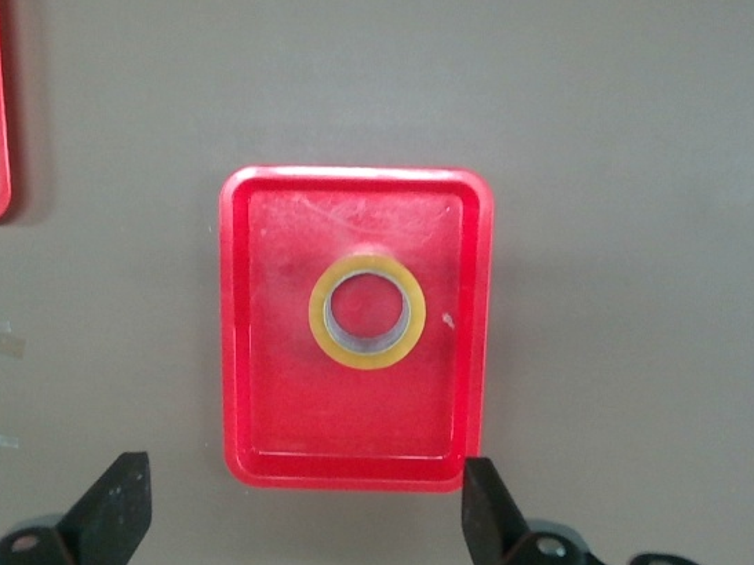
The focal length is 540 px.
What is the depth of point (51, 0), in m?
0.520
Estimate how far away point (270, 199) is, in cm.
54.1
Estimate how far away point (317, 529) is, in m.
0.594
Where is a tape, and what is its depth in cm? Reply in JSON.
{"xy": [378, 352], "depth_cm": 51.1}
